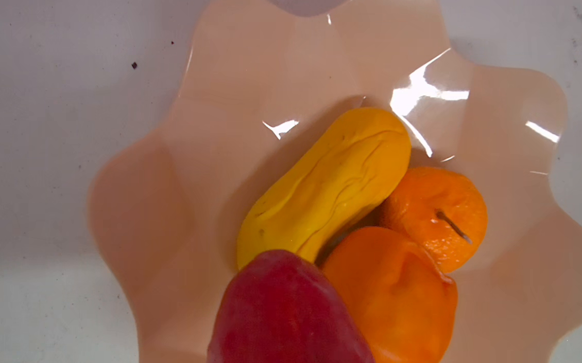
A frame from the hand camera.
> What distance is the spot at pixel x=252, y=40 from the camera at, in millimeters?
roughly 179 millimeters
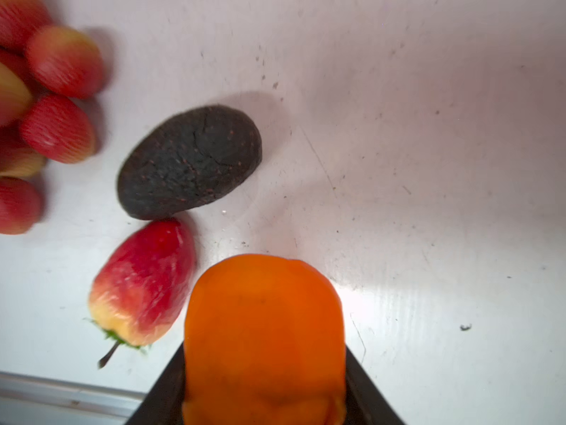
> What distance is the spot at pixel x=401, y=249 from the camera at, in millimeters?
roughly 169 millimeters
